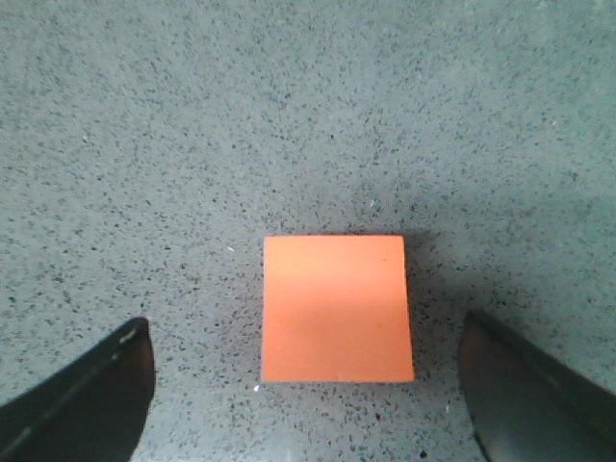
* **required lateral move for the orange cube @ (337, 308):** right
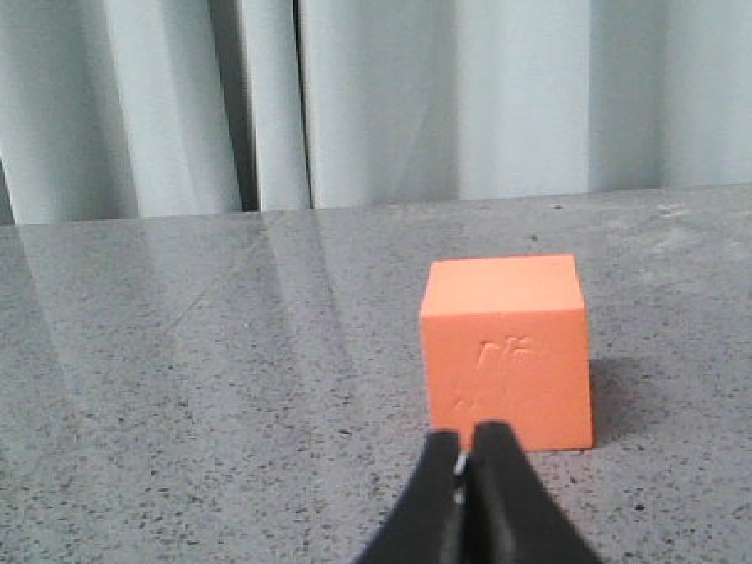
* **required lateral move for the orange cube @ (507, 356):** right
